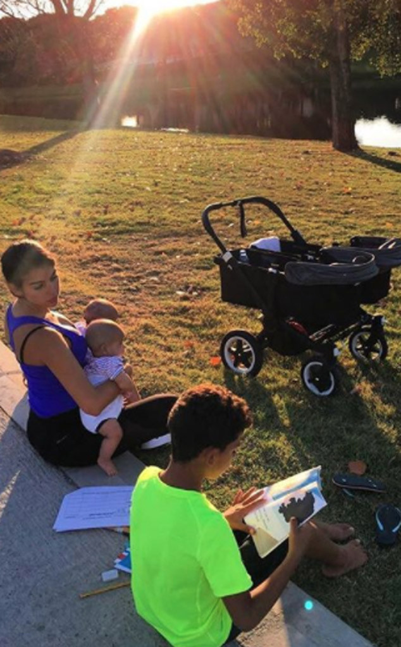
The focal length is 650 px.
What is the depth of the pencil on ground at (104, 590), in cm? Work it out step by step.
Edges: (79, 596), (130, 582)
Real size ≈ 22.1 cm
Apparent size = √((130 − 79)² + (596 − 582)²) = 53 px
Depth = focal length × real size / apparent size = 650 × 22.1 / 53 = 271.0 cm
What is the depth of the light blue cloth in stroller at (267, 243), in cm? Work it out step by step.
Edges: (250, 243), (281, 249)
Real size ≈ 22.8 cm
Apparent size = √((281 − 250)² + (249 − 243)²) = 32 px
Depth = focal length × real size / apparent size = 650 × 22.8 / 32 = 463.1 cm
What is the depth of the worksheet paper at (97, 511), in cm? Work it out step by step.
Edges: (58, 510), (130, 506)
Real size ≈ 35.6 cm
Apparent size = √((130 − 58)² + (510 − 506)²) = 72 px
Depth = focal length × real size / apparent size = 650 × 35.6 / 72 = 321.4 cm
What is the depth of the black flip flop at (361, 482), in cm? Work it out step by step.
Edges: (332, 481), (384, 486)
Real size ≈ 26.9 cm
Apparent size = √((384 − 332)² + (486 − 481)²) = 52 px
Depth = focal length × real size / apparent size = 650 × 26.9 / 52 = 336.2 cm
